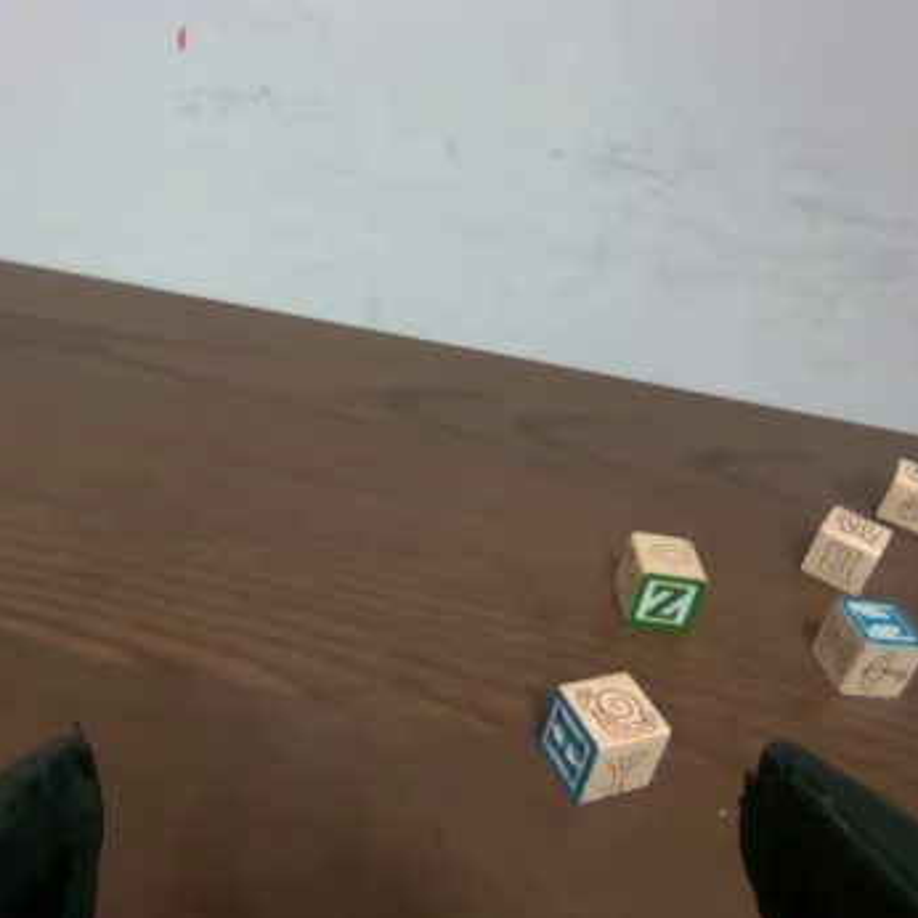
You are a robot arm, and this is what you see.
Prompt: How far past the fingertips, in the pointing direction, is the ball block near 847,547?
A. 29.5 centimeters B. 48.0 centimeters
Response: A

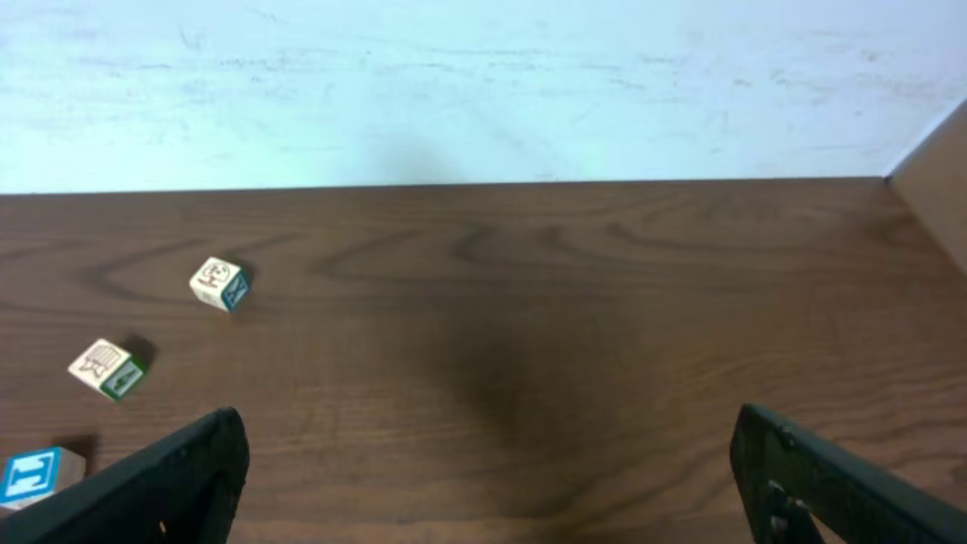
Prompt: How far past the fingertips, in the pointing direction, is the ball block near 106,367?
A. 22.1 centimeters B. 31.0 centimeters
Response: A

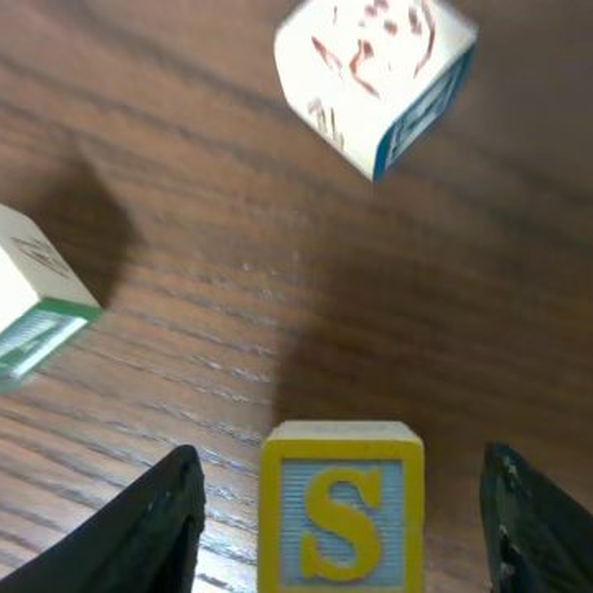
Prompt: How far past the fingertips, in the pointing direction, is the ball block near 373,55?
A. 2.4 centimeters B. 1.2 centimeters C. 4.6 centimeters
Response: C

